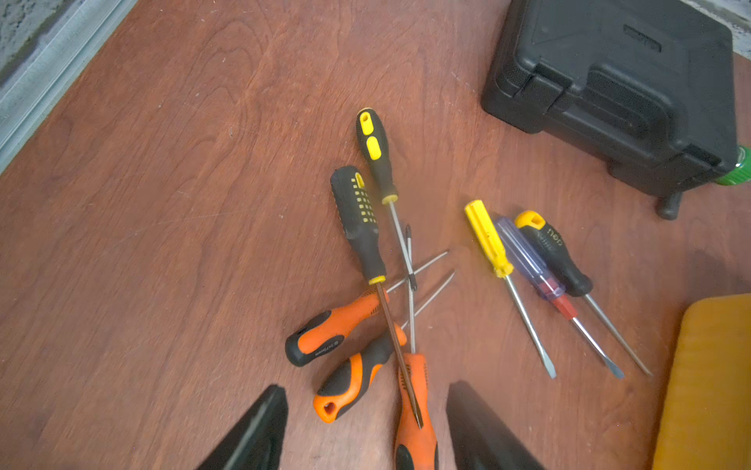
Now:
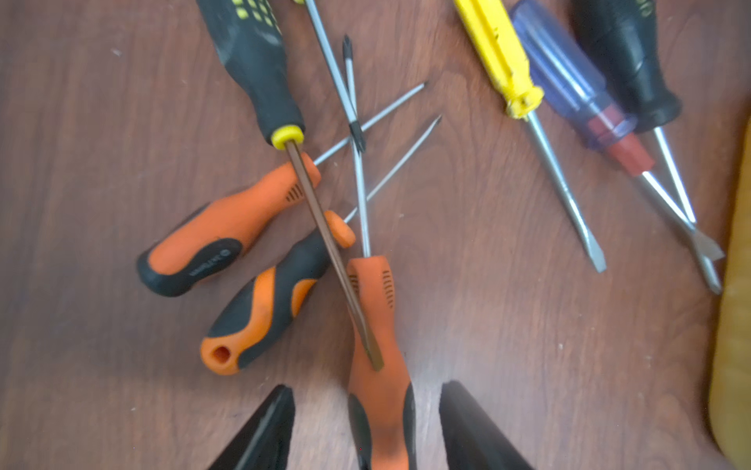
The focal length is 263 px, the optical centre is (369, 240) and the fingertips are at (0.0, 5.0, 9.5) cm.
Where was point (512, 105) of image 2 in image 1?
[496, 270]
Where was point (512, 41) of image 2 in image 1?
[496, 238]
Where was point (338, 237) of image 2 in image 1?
[399, 340]
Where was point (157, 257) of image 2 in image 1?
[302, 342]
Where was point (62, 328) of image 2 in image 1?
[216, 379]
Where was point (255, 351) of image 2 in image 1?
[346, 408]
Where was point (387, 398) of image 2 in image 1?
[425, 449]
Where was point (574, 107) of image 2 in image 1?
[531, 275]
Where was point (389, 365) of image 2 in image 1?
[426, 425]
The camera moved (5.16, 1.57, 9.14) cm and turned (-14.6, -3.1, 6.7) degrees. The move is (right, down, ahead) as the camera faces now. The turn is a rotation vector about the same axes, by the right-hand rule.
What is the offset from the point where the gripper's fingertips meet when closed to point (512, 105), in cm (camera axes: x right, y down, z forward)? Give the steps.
Same point in image 1: (496, 270)
Lens distortion: small, but non-square pixels can throw off triangulation
Depth by eye ≈ 13.2 cm
Right of the camera ≈ 7.2 cm
Down from the camera ≈ -6.4 cm
Offset = (right, down, depth) - fingertips = (7.2, -6.4, 13.2) - (0.0, 5.0, 9.5) = (7.2, -11.4, 3.7) cm
Between the fingers? no
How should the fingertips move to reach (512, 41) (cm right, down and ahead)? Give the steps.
Same point in image 1: (496, 238)
Lens distortion: small, but non-square pixels can throw off triangulation
Depth by eye ≈ 12.5 cm
Right of the camera ≈ 6.8 cm
Down from the camera ≈ -8.9 cm
Offset = (right, down, depth) - fingertips = (6.8, -8.9, 12.5) - (0.0, 5.0, 9.5) = (6.8, -13.9, 3.0) cm
Between the fingers? no
